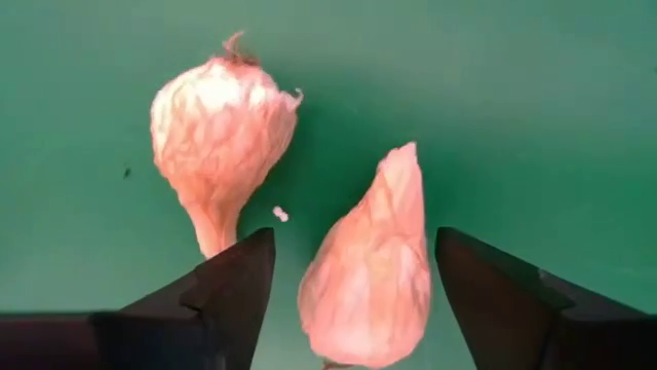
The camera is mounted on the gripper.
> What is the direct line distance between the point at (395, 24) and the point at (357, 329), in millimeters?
93 mm
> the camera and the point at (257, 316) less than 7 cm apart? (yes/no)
no
